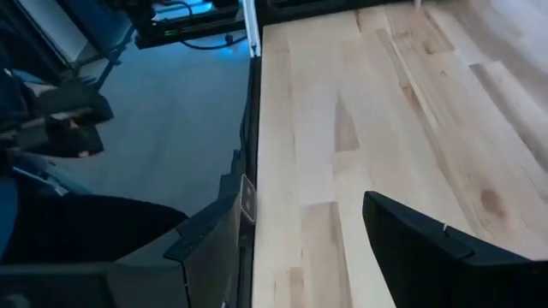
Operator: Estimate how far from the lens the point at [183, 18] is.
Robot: about 0.604 m
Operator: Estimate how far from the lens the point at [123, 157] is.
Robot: about 1.581 m
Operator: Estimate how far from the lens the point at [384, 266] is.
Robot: about 0.088 m
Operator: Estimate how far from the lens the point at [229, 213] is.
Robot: about 0.087 m
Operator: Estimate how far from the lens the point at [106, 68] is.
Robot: about 2.250 m
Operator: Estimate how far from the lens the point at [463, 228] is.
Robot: about 0.273 m
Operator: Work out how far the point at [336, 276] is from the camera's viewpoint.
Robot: about 0.268 m
